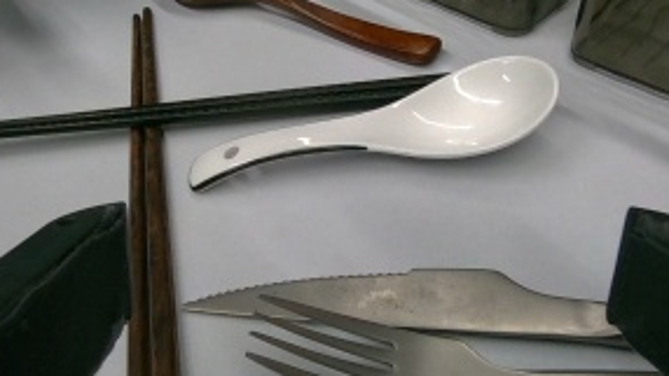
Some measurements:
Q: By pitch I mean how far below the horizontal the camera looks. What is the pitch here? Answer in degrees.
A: 49
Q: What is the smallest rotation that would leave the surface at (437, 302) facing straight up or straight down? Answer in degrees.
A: 2
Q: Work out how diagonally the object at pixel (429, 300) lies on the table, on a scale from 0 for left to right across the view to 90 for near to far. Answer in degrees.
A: 8
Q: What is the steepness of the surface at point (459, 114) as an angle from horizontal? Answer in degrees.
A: 11
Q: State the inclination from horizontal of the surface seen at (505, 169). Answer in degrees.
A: 0
